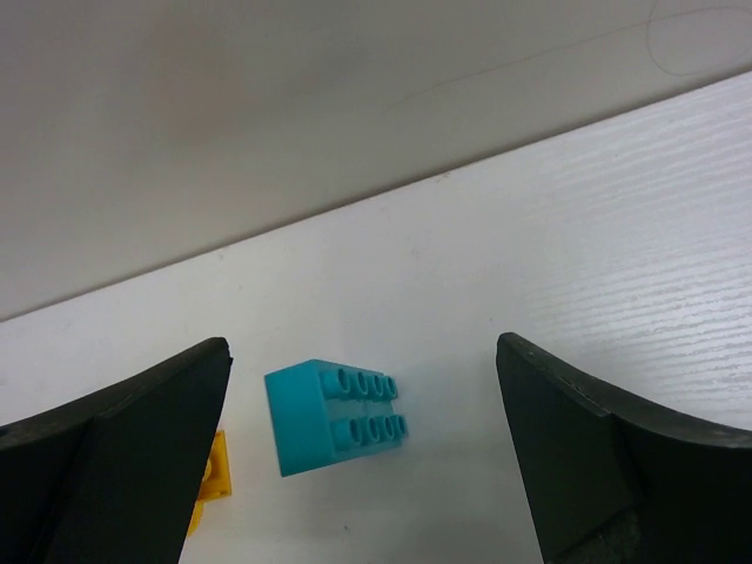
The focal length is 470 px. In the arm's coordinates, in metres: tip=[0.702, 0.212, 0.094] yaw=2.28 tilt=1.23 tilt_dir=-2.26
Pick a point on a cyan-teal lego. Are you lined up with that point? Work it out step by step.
Cyan-teal lego: at (333, 414)
Where the gripper would land, going straight down: (422, 366)
Error right in the image ≈ -0.004 m
Error up in the image ≈ -0.022 m
Image right, in the arm's axes = (cos(yaw), sin(yaw)) = (cos(2.28), sin(2.28)) = (-0.651, 0.759)
Image up, in the arm's axes = (-sin(yaw), cos(yaw)) = (-0.759, -0.651)
Move = error right * image right + error up * image up = -0.004 * (-0.651, 0.759) + (-0.022) * (-0.759, -0.651) = (0.019, 0.011) m
Target = tip + move = (0.702, 0.212) + (0.019, 0.011) = (0.721, 0.223) m
Length of the move = sqrt(0.019^2 + 0.011^2) = 0.022 m
Lined up (within 0.02 m)? 0.022 >= 0.02, so no
